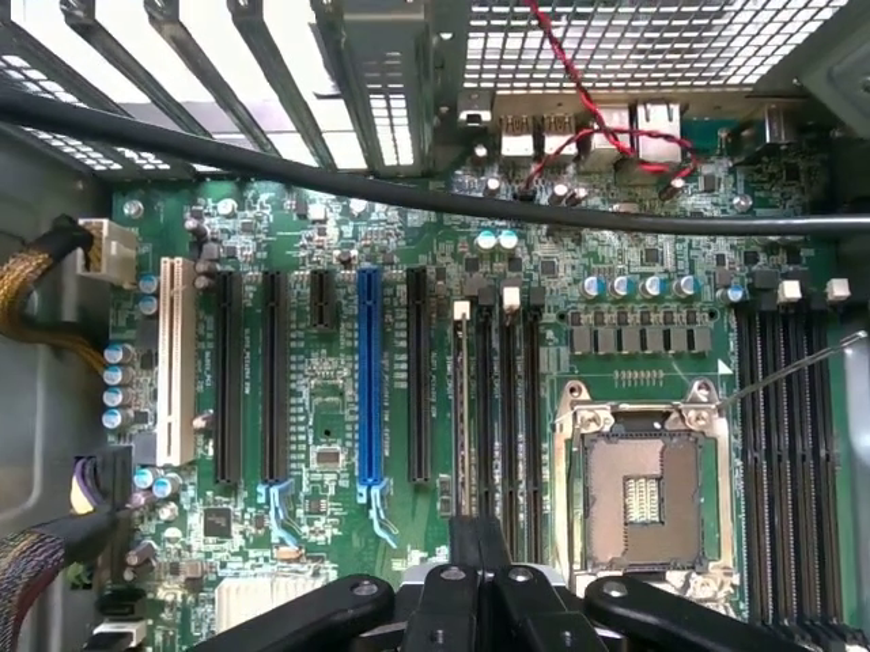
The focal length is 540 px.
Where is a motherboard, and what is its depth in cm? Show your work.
Position in the image: (343, 374)
Opposite edges: (103, 419), (842, 391)
Apparent span = sqrt((842 - 103)^2 + (419 - 391)^2) = 740 px
Actual span ≈ 31.7 cm
Depth = focal length * actual span / apparent span = 540 * 31.7 / 740 = 23.1 cm
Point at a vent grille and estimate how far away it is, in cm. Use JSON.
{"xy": [627, 44], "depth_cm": 17.4}
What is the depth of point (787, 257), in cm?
23.5
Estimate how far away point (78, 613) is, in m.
0.22
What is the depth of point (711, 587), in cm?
22.3
